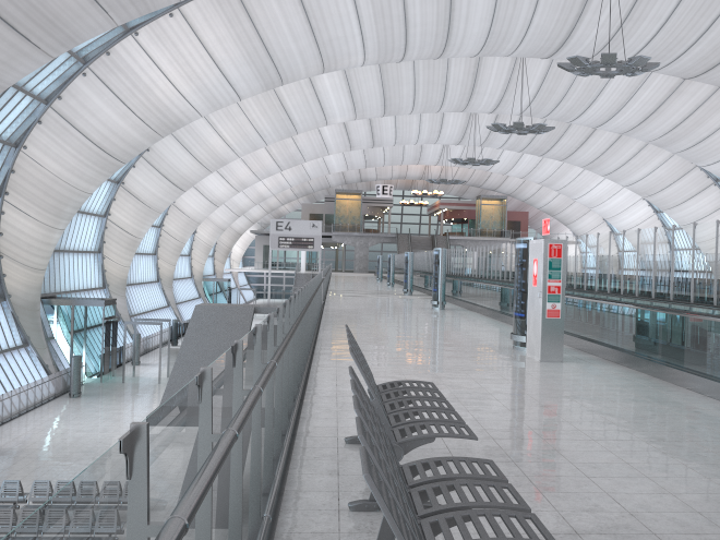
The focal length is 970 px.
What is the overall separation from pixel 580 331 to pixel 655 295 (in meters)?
1.75

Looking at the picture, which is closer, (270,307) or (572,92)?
(270,307)

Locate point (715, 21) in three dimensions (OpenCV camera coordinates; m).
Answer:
(15.62, -10.96, 41.41)

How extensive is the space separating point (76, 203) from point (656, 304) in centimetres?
3446

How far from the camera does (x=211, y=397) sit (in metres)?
2.86

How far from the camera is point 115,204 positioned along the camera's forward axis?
198 ft

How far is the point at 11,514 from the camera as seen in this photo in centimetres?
2126

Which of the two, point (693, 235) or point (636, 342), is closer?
point (636, 342)

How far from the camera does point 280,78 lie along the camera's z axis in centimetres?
4533

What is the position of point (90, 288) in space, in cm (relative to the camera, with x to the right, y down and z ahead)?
(-1590, 108, 5866)

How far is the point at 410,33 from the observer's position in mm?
43157

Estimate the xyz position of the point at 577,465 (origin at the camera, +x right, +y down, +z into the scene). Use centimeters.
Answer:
(154, 138, 678)

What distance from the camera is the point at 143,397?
145 feet

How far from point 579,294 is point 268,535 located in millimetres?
17702

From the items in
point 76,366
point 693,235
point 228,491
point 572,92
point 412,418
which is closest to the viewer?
point 228,491

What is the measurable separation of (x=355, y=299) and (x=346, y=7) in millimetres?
13103

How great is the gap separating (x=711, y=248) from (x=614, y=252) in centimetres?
526

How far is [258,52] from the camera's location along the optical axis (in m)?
42.1

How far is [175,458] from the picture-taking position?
2.44 m

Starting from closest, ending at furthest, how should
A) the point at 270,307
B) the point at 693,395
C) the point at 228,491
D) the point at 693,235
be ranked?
the point at 228,491, the point at 693,395, the point at 693,235, the point at 270,307

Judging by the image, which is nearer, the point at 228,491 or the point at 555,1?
the point at 228,491

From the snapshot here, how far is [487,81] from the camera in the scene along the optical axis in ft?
196

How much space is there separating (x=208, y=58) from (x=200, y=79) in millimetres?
1341
